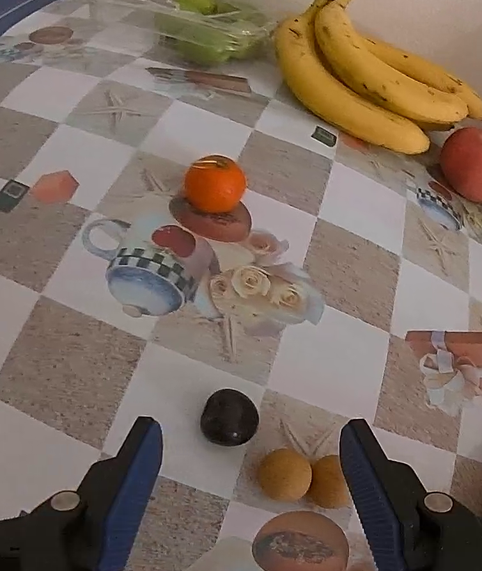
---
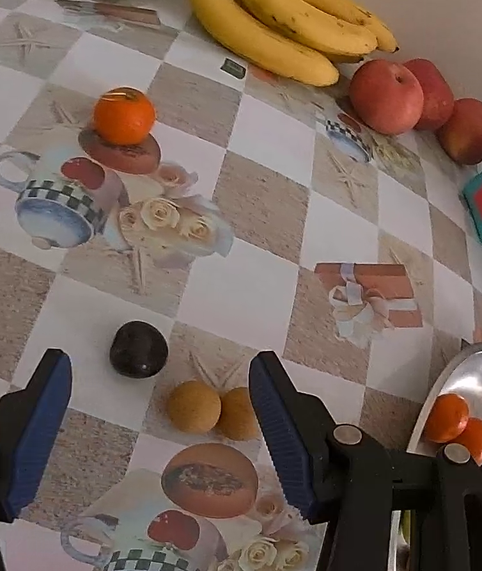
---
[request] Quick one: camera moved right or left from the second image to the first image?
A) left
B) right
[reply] A
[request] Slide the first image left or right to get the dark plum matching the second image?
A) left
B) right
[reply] A
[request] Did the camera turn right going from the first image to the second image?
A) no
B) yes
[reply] B
